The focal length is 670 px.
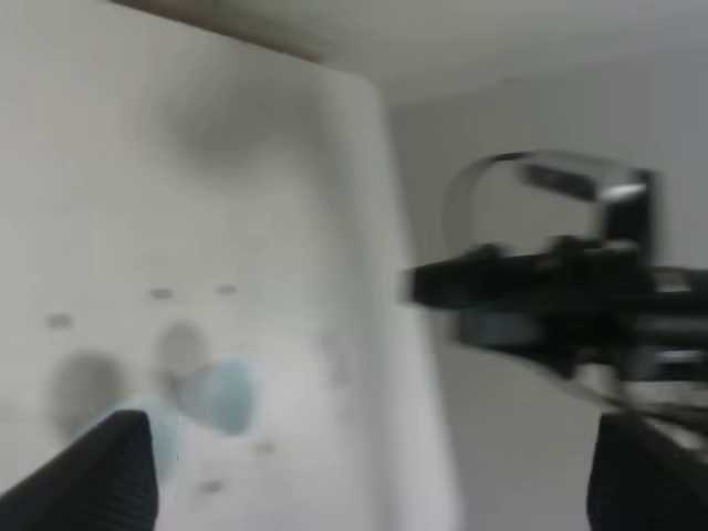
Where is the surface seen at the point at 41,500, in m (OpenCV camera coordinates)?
(-0.039, 0.030, 0.086)

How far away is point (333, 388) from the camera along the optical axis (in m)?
0.679

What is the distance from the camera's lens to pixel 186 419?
472mm

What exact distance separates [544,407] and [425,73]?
468mm

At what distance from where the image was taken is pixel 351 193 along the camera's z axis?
786mm

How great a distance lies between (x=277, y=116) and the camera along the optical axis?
0.651 meters

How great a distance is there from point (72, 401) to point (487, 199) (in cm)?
63.4

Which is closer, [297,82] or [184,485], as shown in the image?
[184,485]

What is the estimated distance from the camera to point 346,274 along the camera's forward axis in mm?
745

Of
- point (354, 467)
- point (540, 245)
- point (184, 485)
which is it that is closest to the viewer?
point (184, 485)

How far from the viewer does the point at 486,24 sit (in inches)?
28.06

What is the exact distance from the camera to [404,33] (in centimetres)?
71.3

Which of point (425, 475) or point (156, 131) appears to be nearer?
point (156, 131)

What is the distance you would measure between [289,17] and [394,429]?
0.475 metres

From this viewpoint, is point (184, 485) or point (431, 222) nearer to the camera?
point (184, 485)

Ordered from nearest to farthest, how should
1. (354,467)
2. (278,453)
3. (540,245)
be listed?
1. (278,453)
2. (354,467)
3. (540,245)

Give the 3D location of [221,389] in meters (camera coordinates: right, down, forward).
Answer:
(-0.099, 0.096, 0.513)

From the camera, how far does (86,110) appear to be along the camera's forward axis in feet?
1.398

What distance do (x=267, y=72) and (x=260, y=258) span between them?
186 millimetres

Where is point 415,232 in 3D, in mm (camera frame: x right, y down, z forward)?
(88, -43, 932)

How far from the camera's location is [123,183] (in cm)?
44.7

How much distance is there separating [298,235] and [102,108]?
0.830 feet

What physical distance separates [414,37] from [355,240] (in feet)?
0.759
